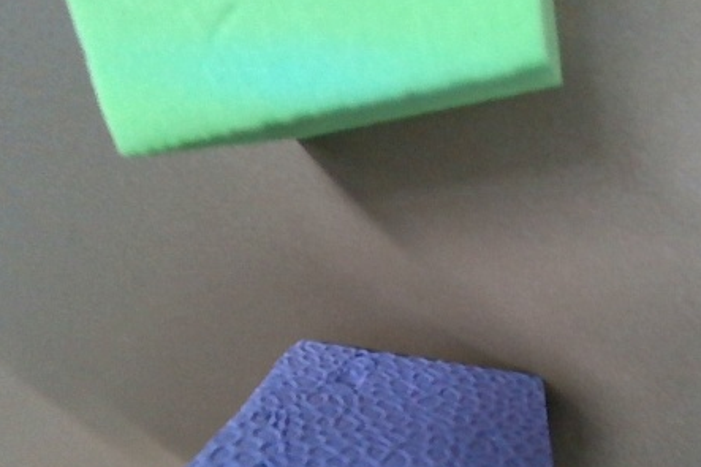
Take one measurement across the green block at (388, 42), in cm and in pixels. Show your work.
Real span ≈ 6.0 cm
Edges: (81, 42), (556, 42)
Span in pixels = 556 - 81 = 475 px
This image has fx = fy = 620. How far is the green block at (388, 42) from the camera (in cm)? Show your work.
Distance from the camera = focal length × real span / span in pixels = 620 × 6.0 / 475 = 7.8 cm
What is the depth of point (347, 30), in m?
0.070
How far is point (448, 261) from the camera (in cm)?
14.1
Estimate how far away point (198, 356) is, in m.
0.164
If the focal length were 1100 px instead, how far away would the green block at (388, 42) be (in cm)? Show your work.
Distance from the camera = focal length × real span / span in pixels = 1100 × 6.0 / 475 = 13.9 cm
